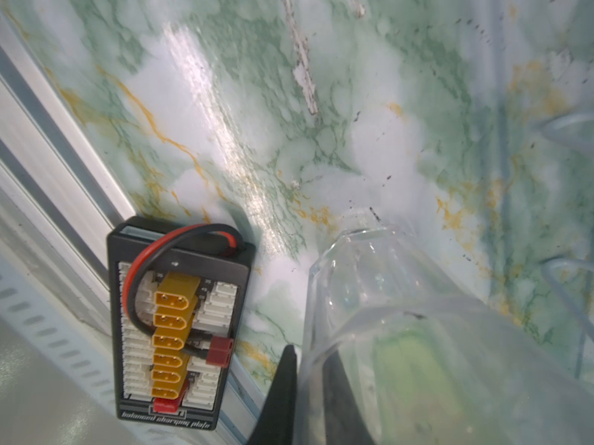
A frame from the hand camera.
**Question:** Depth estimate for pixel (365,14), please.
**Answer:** 9.2 cm

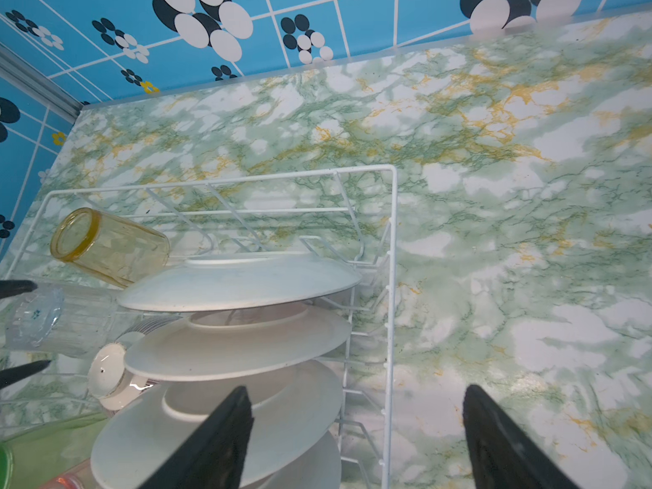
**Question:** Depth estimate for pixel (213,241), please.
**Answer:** 43.6 cm

